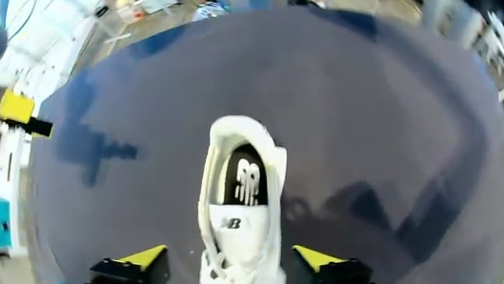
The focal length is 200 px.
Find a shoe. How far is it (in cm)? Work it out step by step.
Location: (237, 235)
Opposite edges: (198, 224), (281, 238)
Span in the image = √((281 − 198)² + (238 − 224)²) = 84 px
True span ≈ 7.8 cm
Distance from the camera = focal length × true span ÷ span in the image = 200 × 7.8 ÷ 84 = 18.6 cm
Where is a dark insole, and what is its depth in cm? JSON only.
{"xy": [249, 179], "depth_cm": 23.6}
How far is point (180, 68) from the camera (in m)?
0.33
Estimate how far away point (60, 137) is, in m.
0.41
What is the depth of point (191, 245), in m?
0.28
